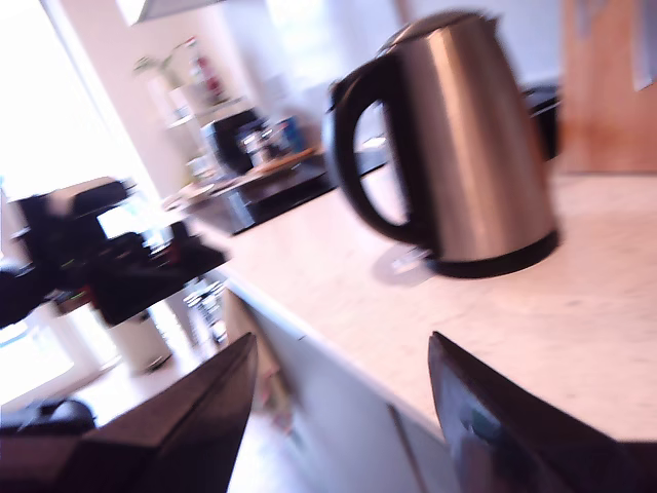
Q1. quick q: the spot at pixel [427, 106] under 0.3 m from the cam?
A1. no

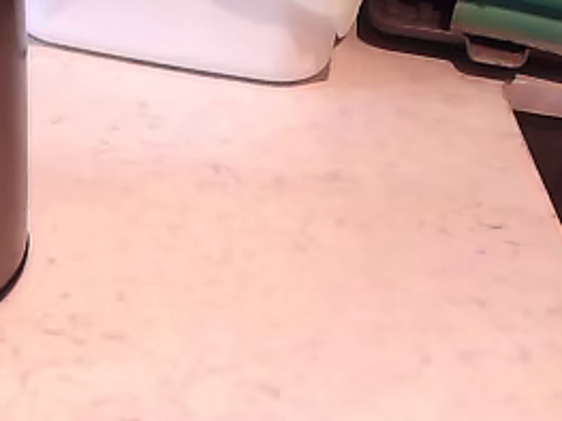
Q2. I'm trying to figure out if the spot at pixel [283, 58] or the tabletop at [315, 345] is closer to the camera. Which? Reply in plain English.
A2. The tabletop at [315, 345] is nearer.

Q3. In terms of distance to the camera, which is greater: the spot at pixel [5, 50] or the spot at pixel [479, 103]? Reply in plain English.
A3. The spot at pixel [479, 103] is farther.

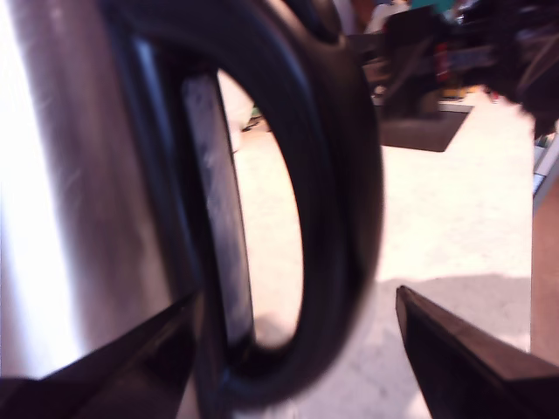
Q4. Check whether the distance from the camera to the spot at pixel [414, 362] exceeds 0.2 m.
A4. no

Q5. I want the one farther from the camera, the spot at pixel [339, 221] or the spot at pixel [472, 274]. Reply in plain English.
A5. The spot at pixel [472, 274] lies farther out.

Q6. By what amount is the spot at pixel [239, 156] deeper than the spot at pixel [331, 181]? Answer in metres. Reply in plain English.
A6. The spot at pixel [239, 156] sits 0.60 m further back.

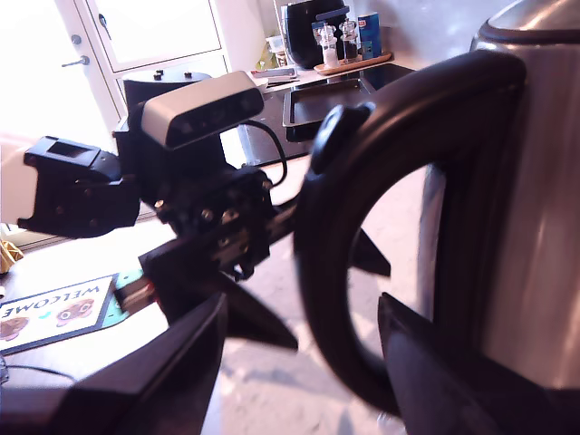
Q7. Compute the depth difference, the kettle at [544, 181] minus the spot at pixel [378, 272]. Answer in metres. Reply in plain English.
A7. Estimated -0.10 m.

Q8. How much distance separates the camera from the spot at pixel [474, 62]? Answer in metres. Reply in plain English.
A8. Roughly 0.15 m from the viewpoint.

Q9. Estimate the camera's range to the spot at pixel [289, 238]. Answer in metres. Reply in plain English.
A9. About 0.52 m from the camera.

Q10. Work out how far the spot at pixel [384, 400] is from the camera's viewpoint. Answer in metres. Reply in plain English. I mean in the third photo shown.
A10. About 0.24 m.

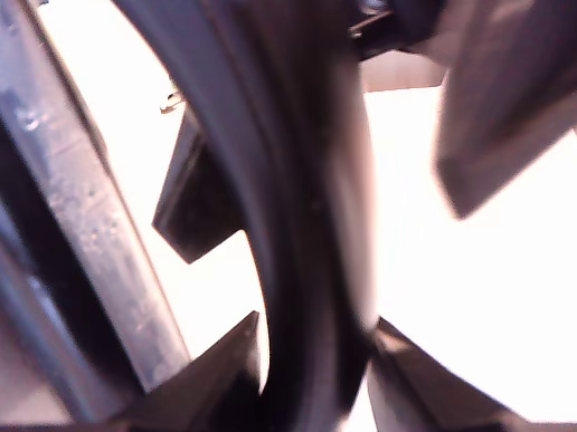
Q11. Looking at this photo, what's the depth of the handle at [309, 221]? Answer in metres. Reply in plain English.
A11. Roughly 0.07 m.

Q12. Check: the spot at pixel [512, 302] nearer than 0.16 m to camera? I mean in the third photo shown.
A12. no

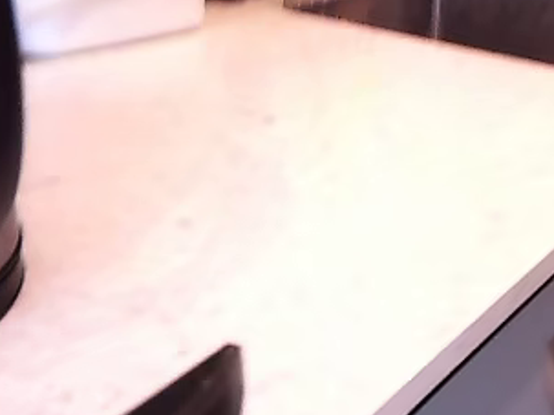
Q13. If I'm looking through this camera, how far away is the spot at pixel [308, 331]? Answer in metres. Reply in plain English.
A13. It's roughly 0.35 m from the lens.

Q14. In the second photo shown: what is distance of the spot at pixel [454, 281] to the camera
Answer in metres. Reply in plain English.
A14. It's about 0.45 m away.

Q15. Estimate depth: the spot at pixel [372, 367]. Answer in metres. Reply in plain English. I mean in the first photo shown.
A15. It's about 0.40 m away.

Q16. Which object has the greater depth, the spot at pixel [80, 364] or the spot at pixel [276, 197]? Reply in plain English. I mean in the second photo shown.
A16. It would be the spot at pixel [276, 197].

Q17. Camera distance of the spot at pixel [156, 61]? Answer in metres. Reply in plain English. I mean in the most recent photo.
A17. 0.73 m.

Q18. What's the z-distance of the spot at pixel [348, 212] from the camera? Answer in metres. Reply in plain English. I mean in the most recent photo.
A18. Close to 0.46 m.

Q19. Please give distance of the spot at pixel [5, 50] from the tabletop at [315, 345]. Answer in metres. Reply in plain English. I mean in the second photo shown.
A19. My estimate is 0.16 m.

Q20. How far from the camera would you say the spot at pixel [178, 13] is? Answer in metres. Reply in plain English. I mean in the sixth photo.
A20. About 0.80 m.

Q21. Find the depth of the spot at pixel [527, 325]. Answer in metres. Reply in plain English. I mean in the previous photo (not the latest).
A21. 0.25 m, roughly.

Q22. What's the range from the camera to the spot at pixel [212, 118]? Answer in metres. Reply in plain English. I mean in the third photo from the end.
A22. Depth: 0.25 m.

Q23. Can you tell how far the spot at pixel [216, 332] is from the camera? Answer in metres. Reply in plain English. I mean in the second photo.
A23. Roughly 0.38 m from the viewpoint.

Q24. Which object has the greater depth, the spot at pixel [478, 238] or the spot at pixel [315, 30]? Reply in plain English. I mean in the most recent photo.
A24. The spot at pixel [315, 30] is further.

